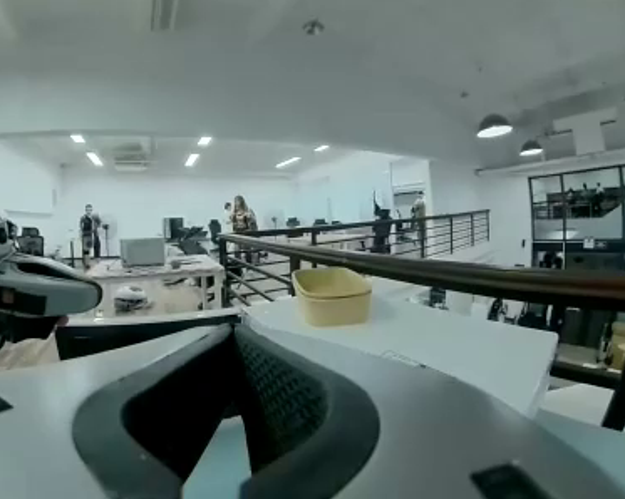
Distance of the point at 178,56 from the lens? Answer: Its depth is about 2.0m.
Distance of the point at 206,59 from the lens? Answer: Its depth is about 2.2m.
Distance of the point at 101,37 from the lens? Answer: Its depth is about 1.5m.
